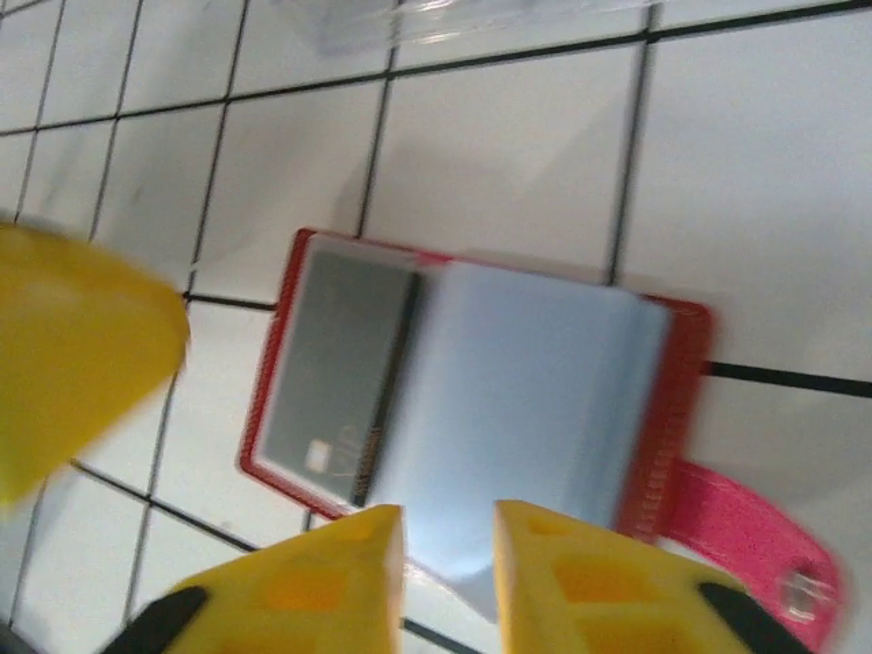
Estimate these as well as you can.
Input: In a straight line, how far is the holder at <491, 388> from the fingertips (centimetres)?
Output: 7.8 centimetres.
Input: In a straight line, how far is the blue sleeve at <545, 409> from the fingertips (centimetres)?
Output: 7.3 centimetres.
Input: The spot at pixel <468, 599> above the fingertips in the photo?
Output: No.
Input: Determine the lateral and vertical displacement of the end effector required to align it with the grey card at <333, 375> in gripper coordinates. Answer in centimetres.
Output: 4.0 centimetres to the left, then 3.1 centimetres down.
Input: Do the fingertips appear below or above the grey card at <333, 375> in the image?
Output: Below.
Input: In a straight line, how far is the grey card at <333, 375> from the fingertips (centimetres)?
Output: 11.5 centimetres.
